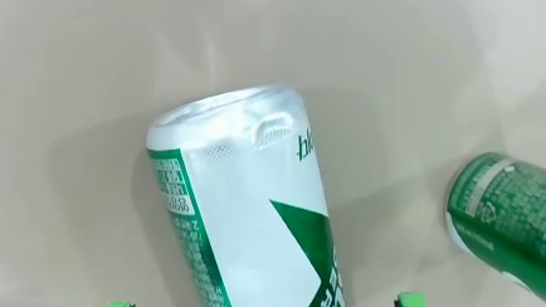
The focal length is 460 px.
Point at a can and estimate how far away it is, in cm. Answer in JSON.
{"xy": [234, 156], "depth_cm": 12.7}
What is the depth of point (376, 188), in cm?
19.6
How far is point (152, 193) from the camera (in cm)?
17.0
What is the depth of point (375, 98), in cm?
18.5
